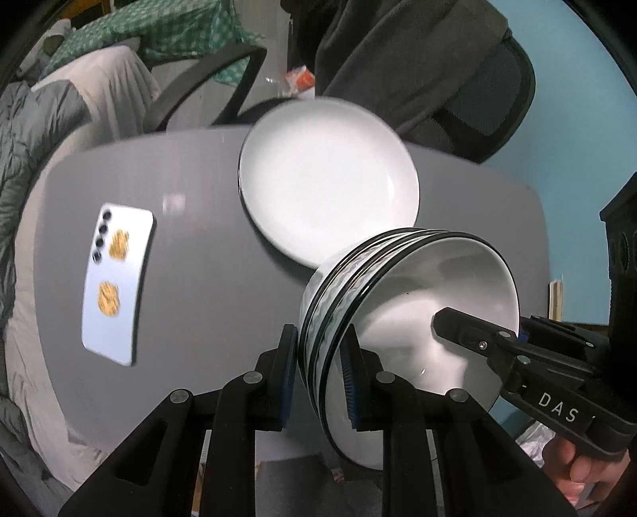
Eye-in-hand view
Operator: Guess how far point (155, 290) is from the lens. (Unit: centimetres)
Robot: Maybe 20 cm.
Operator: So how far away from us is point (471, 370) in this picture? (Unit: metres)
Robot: The depth is 0.11 m.
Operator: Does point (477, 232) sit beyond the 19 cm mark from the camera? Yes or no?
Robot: Yes
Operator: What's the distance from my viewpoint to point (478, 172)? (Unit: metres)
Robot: 0.32 m.
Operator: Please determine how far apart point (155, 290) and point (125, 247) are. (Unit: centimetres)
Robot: About 5 cm apart.
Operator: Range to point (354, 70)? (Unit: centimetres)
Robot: Depth: 35 cm.
